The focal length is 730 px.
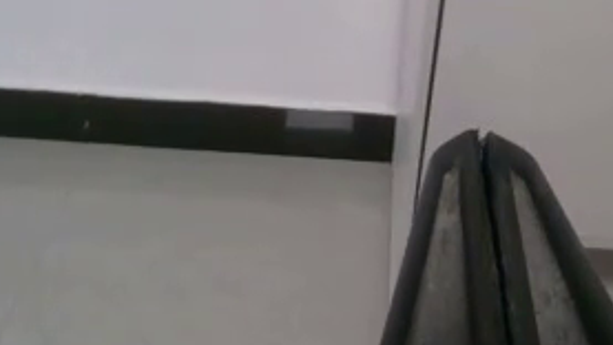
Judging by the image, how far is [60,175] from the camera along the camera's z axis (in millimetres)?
845

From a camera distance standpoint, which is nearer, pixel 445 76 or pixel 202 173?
pixel 445 76

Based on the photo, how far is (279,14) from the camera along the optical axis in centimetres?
77.3

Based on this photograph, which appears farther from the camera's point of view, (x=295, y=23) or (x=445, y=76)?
(x=295, y=23)

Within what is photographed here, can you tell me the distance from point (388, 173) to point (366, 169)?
0.087ft

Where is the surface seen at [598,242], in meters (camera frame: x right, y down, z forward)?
(0.255, 0.061, 0.599)

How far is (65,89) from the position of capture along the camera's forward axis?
0.852 m

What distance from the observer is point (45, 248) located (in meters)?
0.771

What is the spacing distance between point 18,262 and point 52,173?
0.123 m

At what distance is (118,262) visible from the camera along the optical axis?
0.759m

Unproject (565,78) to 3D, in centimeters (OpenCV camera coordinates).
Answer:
(18.6, -6.8, 49.8)

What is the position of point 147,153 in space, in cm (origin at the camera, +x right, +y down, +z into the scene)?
(-17.8, -2.1, 86.7)

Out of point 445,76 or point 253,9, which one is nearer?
point 445,76

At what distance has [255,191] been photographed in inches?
32.59

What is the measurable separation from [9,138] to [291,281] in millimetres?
381

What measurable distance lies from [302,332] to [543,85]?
338 mm

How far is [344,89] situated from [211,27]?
15.7 centimetres

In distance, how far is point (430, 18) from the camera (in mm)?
475

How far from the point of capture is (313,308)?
2.352 ft

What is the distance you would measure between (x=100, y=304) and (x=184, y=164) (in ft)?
0.647

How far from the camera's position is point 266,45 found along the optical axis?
79.7 cm
